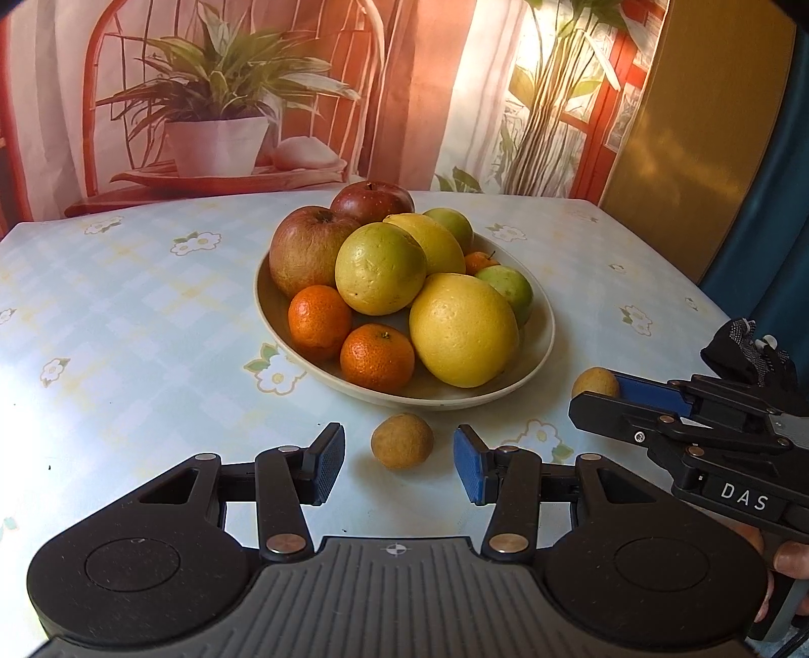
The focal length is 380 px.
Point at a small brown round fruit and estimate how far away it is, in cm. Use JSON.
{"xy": [403, 439], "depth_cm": 16.4}
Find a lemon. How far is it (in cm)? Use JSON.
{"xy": [464, 334], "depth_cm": 17.9}
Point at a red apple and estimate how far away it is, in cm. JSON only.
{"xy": [310, 236], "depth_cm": 20.6}
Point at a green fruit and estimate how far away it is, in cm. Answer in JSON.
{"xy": [501, 277], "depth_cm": 22.2}
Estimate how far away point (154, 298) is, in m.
0.229
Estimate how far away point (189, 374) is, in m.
0.191
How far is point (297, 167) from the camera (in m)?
0.463
